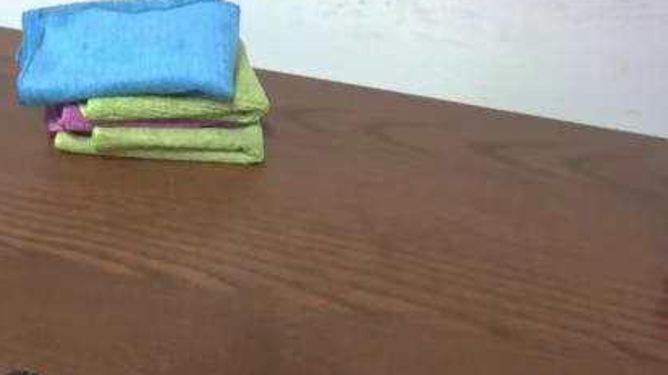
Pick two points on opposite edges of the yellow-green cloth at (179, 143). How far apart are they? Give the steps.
Actual size ≈ 16.3 cm
Edges: (55, 143), (262, 143)
Size in pixels = 262 − 55 = 207 px
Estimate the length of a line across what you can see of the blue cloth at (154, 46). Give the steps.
Actual size ≈ 17.1 cm
Edges: (20, 51), (238, 43)
Size in pixels = √((238 − 20)² + (51 − 43)²) = 218 px
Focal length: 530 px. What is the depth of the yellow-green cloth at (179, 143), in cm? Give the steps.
Distance = focal length × actual size ÷ size in pixels = 530 × 16.3 ÷ 207 = 41.7 cm
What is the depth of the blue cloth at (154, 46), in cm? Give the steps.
Distance = focal length × actual size ÷ size in pixels = 530 × 17.1 ÷ 218 = 41.6 cm
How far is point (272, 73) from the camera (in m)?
0.61
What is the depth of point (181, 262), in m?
0.34
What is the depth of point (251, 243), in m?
0.37
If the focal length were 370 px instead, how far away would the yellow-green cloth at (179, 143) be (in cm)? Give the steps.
Distance = focal length × actual size ÷ size in pixels = 370 × 16.3 ÷ 207 = 29.1 cm
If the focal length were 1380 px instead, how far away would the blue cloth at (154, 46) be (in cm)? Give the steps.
Distance = focal length × actual size ÷ size in pixels = 1380 × 17.1 ÷ 218 = 108.2 cm
